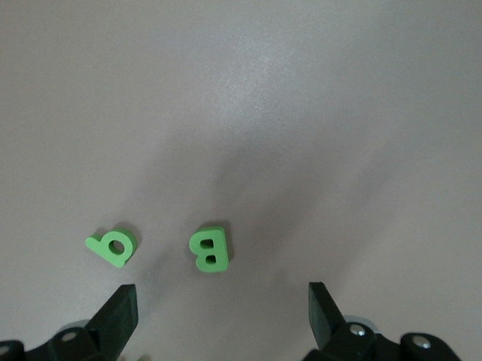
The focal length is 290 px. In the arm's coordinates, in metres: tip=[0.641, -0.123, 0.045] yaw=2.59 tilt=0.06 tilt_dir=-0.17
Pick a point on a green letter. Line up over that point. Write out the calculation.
Green letter: at (208, 241)
Spot straight below the gripper: (230, 255)
Offset right in the image ≈ -0.016 m
Offset up in the image ≈ 0.010 m
Image right, in the arm's axes = (cos(yaw), sin(yaw)) = (cos(2.59), sin(2.59)) = (-0.852, 0.524)
Image up, in the arm's axes = (-sin(yaw), cos(yaw)) = (-0.524, -0.852)
Move = offset right × image right + offset up × image up = -0.016 × (-0.852, 0.524) + 0.010 × (-0.524, -0.852) = (0.008, -0.017) m
New position = tip + move = (0.641, -0.123) + (0.008, -0.017) = (0.649, -0.140) m
Distance to move = √(0.008² + (-0.017)²) = 0.019 m
Lined up before the move (within 0.02 m)? 0.019 < 0.02, so yes
